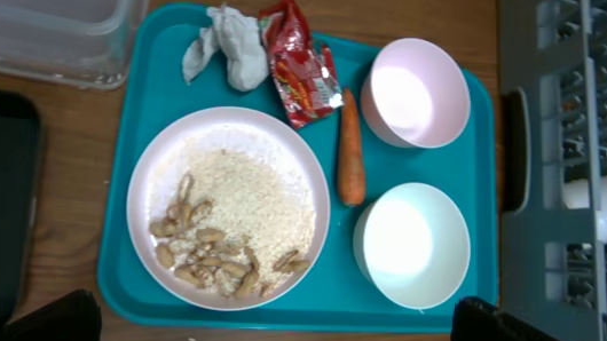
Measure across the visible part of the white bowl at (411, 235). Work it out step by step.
Real span ≈ 11.1 cm
Edge pixels: (376, 285), (455, 206)
Span in the image = √((455 - 376)² + (285 - 206)²) = 112 px
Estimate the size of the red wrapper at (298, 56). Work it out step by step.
Real span ≈ 12.2 cm
Edge pixels: (278, 2), (321, 117)
Span in the image = √((321 - 278)² + (117 - 2)²) = 123 px
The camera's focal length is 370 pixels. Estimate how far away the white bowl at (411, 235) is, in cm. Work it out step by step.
Distance from the camera = focal length · real span / span in the image = 370 · 11.1 / 112 = 36.7 cm
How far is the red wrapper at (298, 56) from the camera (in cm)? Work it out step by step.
Distance from the camera = focal length · real span / span in the image = 370 · 12.2 / 123 = 36.7 cm
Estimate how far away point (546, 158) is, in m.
0.41
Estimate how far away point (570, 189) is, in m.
0.38
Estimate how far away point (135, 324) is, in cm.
32.2
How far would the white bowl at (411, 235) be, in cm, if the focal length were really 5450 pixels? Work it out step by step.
Distance from the camera = focal length · real span / span in the image = 5450 · 11.1 / 112 = 540.1 cm
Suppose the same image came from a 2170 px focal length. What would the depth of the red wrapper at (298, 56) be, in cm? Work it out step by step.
Distance from the camera = focal length · real span / span in the image = 2170 · 12.2 / 123 = 215.2 cm
